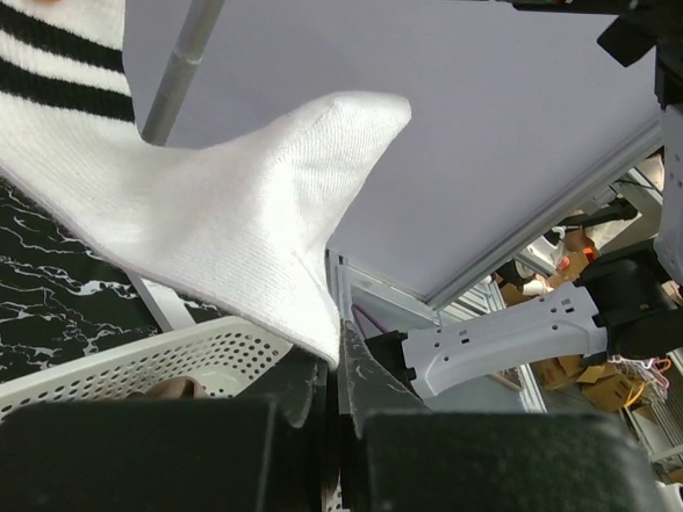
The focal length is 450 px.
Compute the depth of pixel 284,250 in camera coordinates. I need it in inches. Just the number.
4.2
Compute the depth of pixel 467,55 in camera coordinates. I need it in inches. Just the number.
22.6
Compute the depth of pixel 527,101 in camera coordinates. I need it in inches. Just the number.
24.5
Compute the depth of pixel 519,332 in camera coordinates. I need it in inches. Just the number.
17.4
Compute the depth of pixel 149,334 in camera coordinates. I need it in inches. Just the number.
19.3
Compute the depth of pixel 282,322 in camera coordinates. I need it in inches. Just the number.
3.8
